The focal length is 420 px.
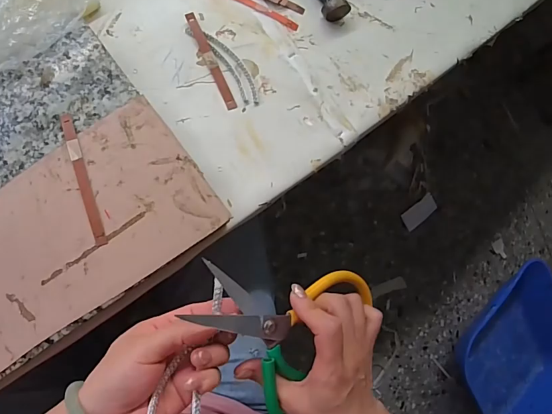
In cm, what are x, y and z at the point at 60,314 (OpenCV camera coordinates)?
(-19.0, 9.7, 32.5)

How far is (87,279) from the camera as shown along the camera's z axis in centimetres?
33.7

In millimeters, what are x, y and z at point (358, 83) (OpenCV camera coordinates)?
(101, -145, 471)

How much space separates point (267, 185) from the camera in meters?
0.420

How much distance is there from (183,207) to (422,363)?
1155mm

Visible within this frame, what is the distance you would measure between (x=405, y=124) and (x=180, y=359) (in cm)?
99.5

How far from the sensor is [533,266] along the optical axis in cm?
129.8

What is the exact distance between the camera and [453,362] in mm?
1283

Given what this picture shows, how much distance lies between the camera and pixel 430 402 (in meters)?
1.232

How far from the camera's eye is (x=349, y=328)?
313 mm

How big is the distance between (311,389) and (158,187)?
0.721 feet

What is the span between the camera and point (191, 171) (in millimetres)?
376

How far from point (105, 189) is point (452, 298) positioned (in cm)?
125.8

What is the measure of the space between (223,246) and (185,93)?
6.69 inches

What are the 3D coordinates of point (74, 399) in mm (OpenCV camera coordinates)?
(-137, 137, 244)

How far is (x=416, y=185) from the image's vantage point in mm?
1303

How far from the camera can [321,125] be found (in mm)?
447
